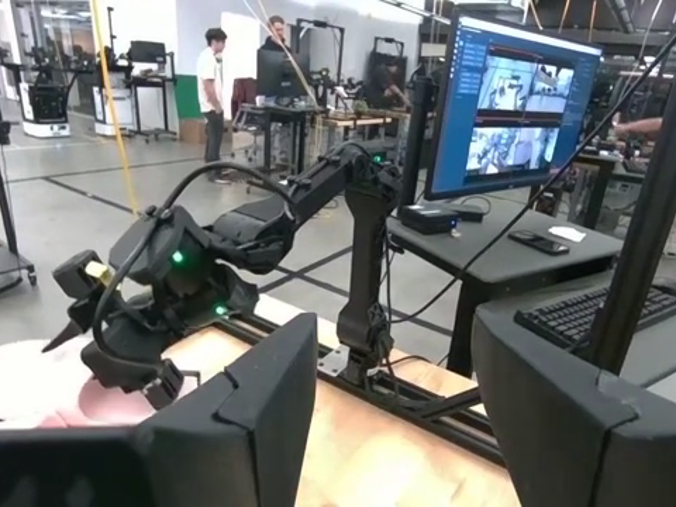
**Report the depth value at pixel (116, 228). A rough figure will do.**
363 cm

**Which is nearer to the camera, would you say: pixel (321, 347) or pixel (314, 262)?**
pixel (321, 347)

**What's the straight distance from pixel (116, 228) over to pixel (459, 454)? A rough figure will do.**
354 cm

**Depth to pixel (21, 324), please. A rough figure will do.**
240 cm

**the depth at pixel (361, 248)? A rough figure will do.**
70 cm

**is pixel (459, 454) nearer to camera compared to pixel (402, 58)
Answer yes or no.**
yes

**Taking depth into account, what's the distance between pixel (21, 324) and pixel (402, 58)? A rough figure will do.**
445 cm

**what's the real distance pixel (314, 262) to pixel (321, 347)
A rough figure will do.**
258 cm

